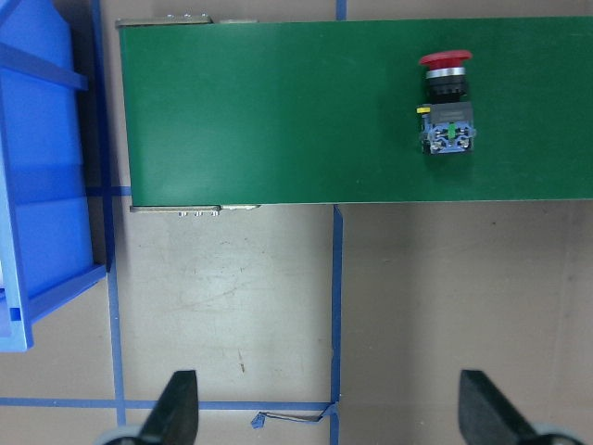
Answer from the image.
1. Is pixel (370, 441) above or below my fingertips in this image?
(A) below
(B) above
A
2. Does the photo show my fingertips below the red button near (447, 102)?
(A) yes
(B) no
A
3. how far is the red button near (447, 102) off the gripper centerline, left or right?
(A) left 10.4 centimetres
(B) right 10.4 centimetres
B
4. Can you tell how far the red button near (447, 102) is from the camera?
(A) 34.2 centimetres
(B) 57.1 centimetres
A
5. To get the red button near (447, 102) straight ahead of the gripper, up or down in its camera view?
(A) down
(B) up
B
